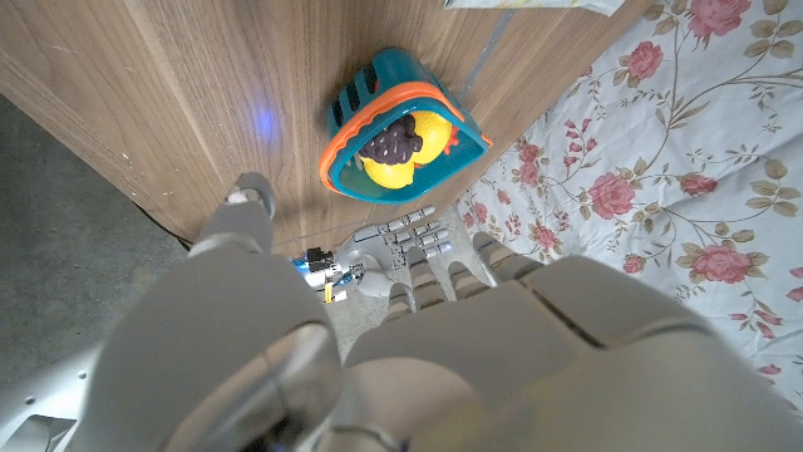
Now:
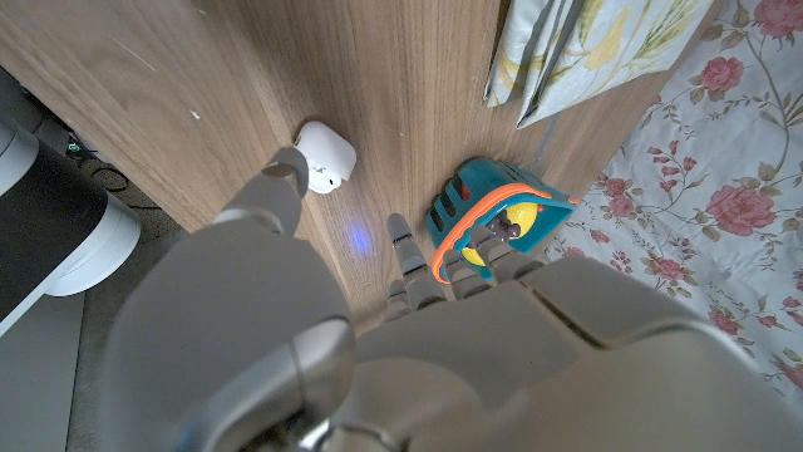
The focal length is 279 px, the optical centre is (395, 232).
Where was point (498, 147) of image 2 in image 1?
[428, 47]
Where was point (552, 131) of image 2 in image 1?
[489, 56]
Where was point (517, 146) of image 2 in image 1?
[449, 58]
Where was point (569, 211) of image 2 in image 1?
[481, 151]
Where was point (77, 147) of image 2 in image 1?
out of view
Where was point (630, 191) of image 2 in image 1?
[539, 159]
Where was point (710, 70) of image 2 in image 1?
[638, 54]
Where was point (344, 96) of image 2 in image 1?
out of view
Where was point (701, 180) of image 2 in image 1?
[595, 162]
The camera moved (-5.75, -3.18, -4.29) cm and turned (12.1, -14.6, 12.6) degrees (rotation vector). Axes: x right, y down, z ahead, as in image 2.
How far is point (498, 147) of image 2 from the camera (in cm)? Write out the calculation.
In image 1: (428, 47)
Lens distortion: small, but non-square pixels can throw off triangulation
Depth by eye ~ 38.9 cm
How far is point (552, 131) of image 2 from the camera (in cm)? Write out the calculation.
In image 1: (489, 56)
Lens distortion: small, but non-square pixels can throw off triangulation
Depth by eye ~ 42.3 cm
